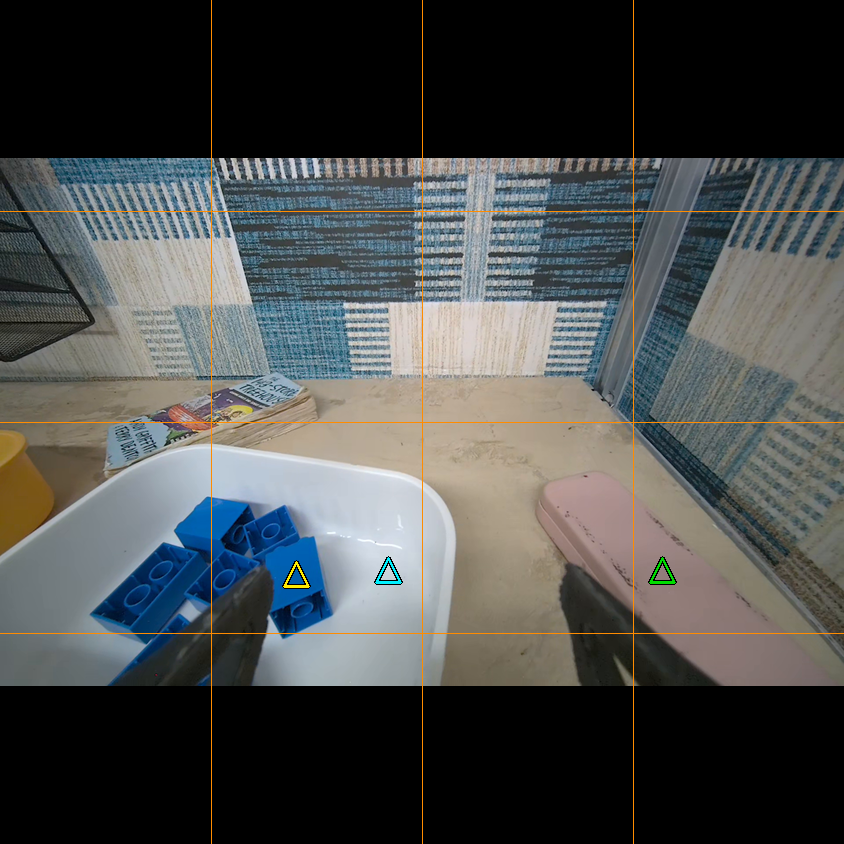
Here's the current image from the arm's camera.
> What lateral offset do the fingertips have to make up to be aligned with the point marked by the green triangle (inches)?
6.1 in to the right.
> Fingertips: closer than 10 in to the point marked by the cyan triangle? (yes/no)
Yes.
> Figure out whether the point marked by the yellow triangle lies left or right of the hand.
Left.
